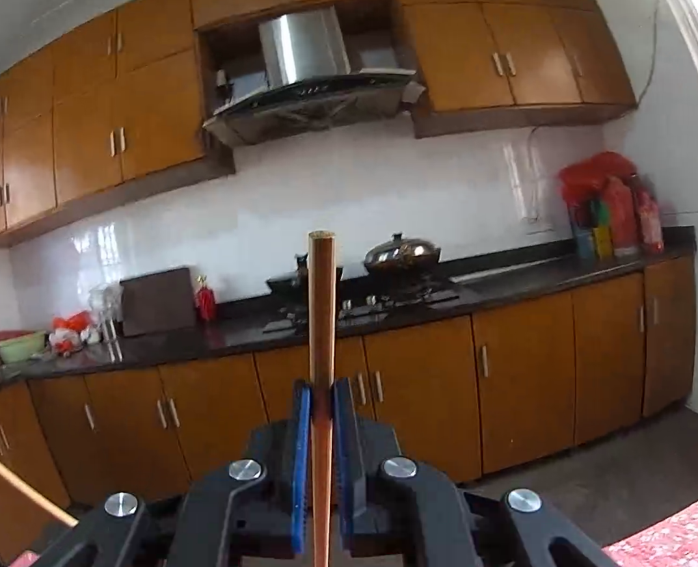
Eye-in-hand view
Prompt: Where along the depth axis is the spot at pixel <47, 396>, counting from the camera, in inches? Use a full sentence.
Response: Looking through the camera, the spot at pixel <47, 396> is about 54 inches away.

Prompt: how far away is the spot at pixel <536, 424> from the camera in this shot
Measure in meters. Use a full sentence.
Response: From where the picture was taken, the spot at pixel <536, 424> is about 1.37 meters away.

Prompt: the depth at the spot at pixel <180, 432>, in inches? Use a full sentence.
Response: From the lens, the spot at pixel <180, 432> is about 54 inches away.

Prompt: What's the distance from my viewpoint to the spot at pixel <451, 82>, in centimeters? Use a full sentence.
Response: The spot at pixel <451, 82> has a depth from the camera of 146 centimeters.

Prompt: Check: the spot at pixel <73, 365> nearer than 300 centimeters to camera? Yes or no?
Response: Yes.

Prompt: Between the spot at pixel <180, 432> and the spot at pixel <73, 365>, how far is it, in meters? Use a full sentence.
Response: The straight-line distance between the spot at pixel <73, 365> and the spot at pixel <180, 432> is 0.58 meters.

